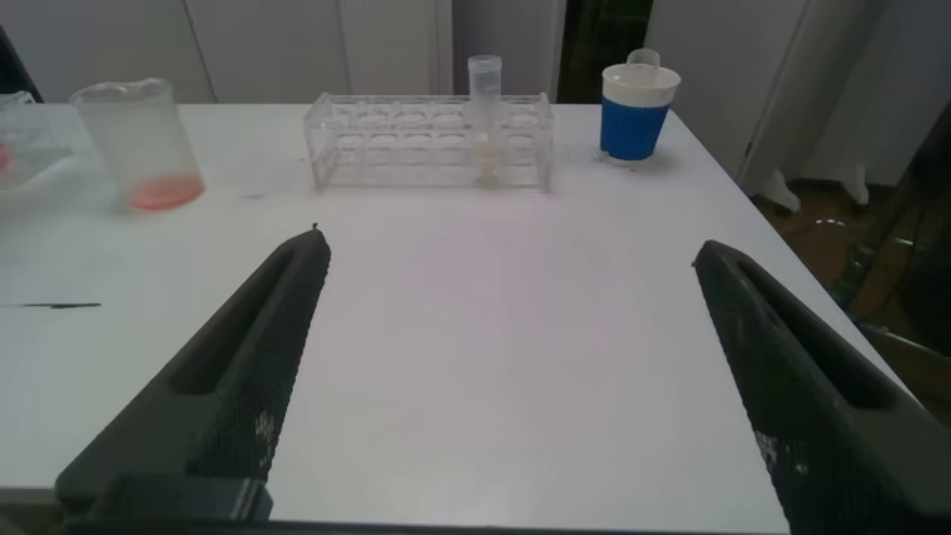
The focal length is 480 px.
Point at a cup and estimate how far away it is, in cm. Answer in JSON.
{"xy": [639, 88], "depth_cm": 47.3}
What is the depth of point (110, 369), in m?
0.317
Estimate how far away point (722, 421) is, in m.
0.284
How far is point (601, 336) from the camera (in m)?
0.336
